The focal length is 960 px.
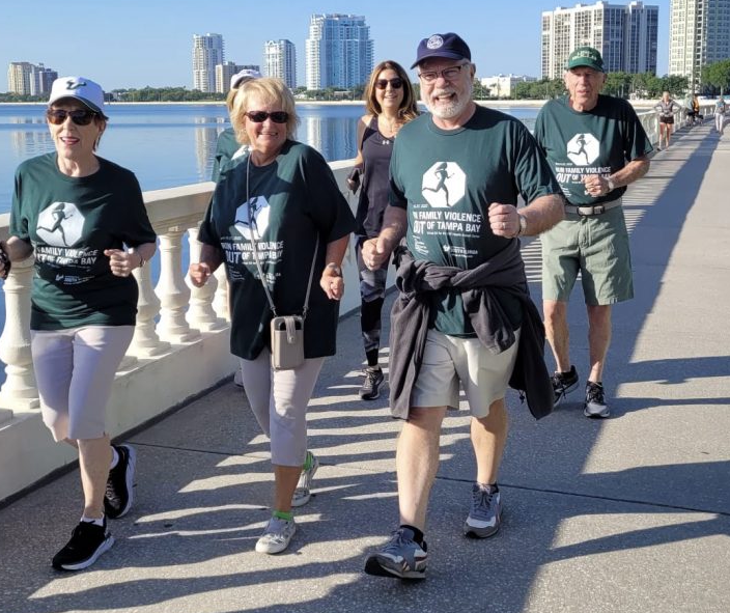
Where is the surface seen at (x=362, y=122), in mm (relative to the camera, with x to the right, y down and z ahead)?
(-17, -1156, 6020)

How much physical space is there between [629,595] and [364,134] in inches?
130

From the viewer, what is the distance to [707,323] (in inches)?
301

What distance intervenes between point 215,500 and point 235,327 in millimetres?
916

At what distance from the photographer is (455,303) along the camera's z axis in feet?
11.8

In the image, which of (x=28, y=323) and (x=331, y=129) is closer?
(x=28, y=323)

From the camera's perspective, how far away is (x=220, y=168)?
5.18m

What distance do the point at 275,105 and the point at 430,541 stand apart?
6.04 feet

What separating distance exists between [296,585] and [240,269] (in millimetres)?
1211

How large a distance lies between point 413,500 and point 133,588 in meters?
1.05

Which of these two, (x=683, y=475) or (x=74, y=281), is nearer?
(x=74, y=281)

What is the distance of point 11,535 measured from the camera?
12.9ft

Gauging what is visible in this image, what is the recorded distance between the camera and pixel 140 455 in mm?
4855

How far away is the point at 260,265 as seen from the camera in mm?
3743

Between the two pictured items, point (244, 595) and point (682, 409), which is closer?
point (244, 595)

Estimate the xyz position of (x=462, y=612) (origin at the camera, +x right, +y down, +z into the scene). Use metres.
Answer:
(0.33, 1.04, 3.35)

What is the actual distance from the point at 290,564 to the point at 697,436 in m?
2.50

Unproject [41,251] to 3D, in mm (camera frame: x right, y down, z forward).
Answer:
(-1232, -210, 3678)

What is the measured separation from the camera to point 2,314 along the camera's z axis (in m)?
10.4

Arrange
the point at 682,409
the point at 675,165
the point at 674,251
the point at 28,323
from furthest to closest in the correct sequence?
the point at 675,165, the point at 674,251, the point at 682,409, the point at 28,323

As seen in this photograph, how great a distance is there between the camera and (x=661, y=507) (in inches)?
166

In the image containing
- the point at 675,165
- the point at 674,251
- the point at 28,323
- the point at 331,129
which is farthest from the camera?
the point at 331,129

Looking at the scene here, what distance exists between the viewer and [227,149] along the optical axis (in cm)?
512
